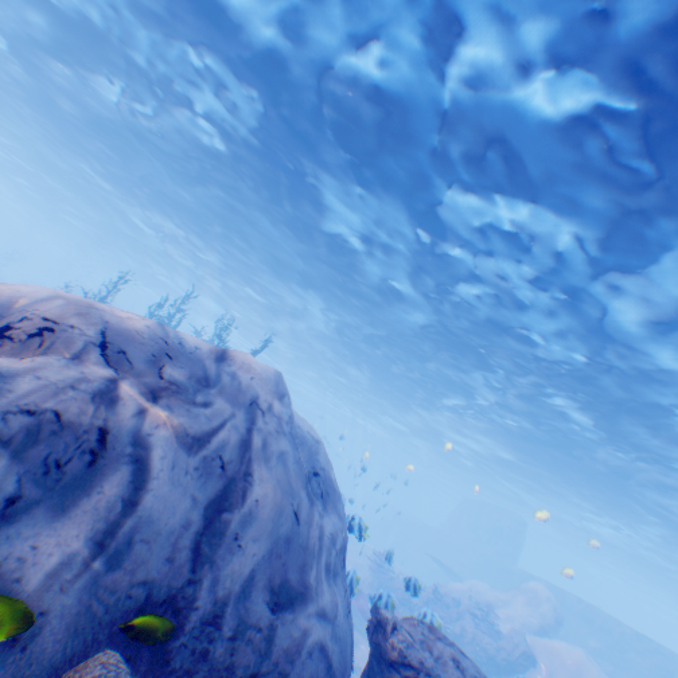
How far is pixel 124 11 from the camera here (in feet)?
41.1

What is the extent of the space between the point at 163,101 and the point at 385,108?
9355 mm

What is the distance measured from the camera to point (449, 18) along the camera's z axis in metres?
7.81

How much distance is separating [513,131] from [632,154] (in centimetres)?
232

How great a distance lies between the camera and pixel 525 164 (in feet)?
31.3

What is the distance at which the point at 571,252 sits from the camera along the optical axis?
36.1 ft

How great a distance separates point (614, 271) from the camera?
35.3 ft

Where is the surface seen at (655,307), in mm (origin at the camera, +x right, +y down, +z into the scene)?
(8357, -837, 11034)

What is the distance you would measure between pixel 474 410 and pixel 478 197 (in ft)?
59.8

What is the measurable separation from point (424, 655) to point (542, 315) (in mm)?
11542

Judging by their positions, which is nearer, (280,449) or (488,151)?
(280,449)

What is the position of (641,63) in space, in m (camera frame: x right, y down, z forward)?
(4.87, -4.43, 6.78)

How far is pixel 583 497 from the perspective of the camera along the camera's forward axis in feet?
99.2

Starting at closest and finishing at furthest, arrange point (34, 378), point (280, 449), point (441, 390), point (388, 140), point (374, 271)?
point (34, 378) → point (280, 449) → point (388, 140) → point (374, 271) → point (441, 390)

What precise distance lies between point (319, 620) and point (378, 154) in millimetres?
10906

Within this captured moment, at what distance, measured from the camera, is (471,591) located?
88.3 ft

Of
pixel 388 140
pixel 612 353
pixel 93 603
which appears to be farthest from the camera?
pixel 612 353

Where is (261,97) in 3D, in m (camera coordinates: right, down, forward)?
(-2.18, -6.92, 12.46)

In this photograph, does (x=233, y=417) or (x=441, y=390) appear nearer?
(x=233, y=417)

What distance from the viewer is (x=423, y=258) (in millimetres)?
15074

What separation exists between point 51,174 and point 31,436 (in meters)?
36.2

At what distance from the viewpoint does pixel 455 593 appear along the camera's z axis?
74.8 feet
